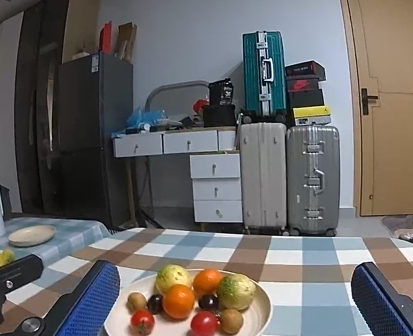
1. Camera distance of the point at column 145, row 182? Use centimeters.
~248.7 centimeters
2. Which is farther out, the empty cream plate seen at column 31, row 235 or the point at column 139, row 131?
The point at column 139, row 131
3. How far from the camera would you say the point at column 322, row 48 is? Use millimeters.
~2043 millimeters
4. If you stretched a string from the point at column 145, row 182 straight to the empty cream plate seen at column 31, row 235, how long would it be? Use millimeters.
~1621 millimeters
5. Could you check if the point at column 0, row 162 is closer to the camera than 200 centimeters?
Nope
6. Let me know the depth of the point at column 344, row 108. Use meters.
~2.047 meters
